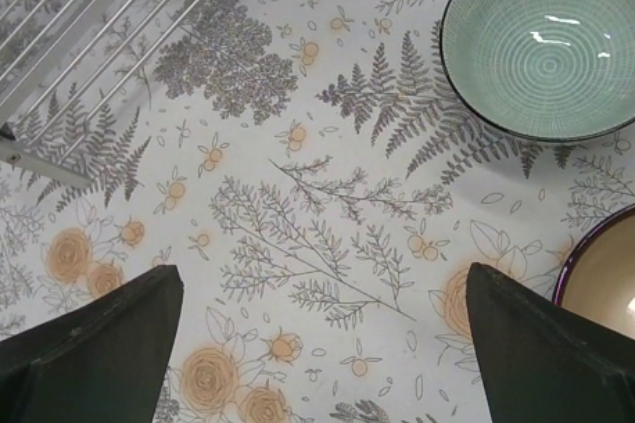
How far do the fingertips need to slide left or right to match up with the pale green bowl seen at [569, 28], in centimeters? Reply in plain English.
The TCP must translate sideways to align with the pale green bowl seen at [569, 28], by 12.9 centimetres right.
I need the approach-axis distance from the fingertips to the pale green bowl seen at [569, 28]. I need it in centimeters. Reply in plain English.
Moving straight along its axis, the tool tip reaches the level of the pale green bowl seen at [569, 28] after 17.8 centimetres.
